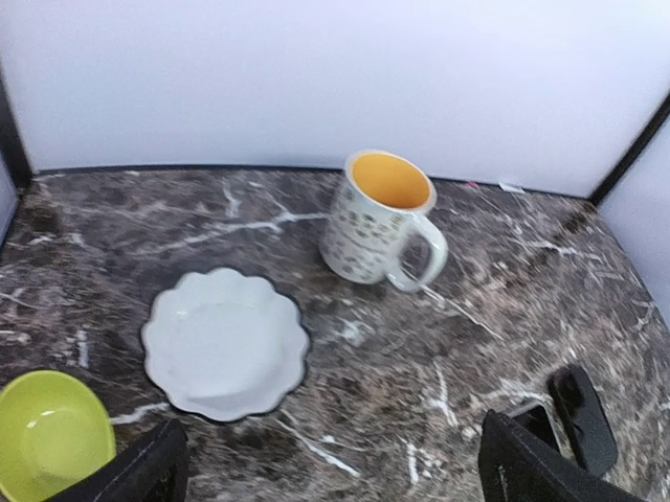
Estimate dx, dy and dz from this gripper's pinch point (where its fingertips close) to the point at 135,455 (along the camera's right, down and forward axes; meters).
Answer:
(-0.048, -0.005, -0.024)

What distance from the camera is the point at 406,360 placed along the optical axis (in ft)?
1.14

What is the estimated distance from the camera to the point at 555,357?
0.39 metres

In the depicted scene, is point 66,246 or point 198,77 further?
point 198,77

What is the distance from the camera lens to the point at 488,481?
8.1 cm

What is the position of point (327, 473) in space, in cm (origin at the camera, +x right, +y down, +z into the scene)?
(0.1, 18.4, 26.2)

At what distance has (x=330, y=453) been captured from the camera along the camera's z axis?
0.899ft

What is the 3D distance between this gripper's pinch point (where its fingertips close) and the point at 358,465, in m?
0.22

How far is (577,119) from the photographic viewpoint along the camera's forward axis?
0.54 metres

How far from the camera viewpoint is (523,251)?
0.51 m

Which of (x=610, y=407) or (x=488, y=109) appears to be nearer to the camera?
(x=610, y=407)

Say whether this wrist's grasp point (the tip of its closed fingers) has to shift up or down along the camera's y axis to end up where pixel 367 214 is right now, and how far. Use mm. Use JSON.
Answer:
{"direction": "up", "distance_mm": 87}

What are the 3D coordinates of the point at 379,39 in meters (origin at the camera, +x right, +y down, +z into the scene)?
(0.065, -0.263, 0.384)

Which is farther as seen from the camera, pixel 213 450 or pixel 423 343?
pixel 423 343

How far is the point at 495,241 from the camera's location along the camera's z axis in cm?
50.2

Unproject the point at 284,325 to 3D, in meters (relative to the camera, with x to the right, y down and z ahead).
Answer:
(-0.037, 0.064, 0.309)

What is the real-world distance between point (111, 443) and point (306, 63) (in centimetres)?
43.1

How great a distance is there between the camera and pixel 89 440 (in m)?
0.22

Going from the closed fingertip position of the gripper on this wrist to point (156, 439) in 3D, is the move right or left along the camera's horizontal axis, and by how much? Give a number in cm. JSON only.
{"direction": "left", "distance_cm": 4.6}

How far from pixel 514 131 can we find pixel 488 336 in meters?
0.37

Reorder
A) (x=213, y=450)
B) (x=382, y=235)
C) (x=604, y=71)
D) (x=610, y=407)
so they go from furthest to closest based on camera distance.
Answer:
(x=604, y=71)
(x=610, y=407)
(x=382, y=235)
(x=213, y=450)

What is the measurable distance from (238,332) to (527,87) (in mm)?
545

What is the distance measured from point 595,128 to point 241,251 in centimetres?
71.3

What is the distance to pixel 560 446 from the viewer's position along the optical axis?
1.023 feet

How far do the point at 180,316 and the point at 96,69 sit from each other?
312 mm

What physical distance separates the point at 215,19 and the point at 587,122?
67.8 centimetres

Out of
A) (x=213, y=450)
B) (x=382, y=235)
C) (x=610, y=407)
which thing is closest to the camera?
(x=213, y=450)
